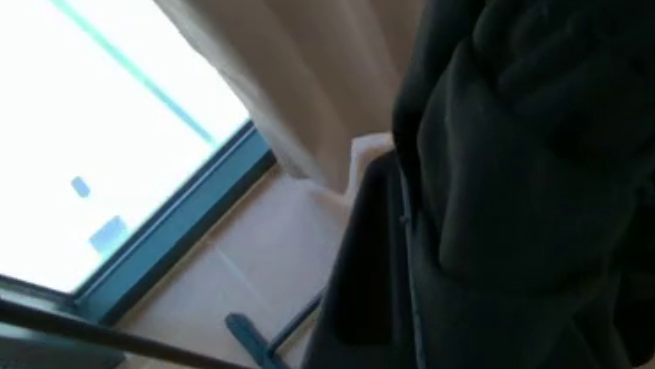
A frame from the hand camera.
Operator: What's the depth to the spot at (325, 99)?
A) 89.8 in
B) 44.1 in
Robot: B
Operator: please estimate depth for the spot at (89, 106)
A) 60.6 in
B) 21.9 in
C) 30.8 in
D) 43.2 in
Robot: D
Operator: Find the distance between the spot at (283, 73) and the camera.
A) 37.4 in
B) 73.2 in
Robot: A
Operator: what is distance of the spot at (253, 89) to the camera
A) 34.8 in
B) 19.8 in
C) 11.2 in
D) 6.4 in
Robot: A
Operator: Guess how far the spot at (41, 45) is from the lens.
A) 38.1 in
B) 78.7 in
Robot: A
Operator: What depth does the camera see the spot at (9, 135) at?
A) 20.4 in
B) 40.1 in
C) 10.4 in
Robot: B
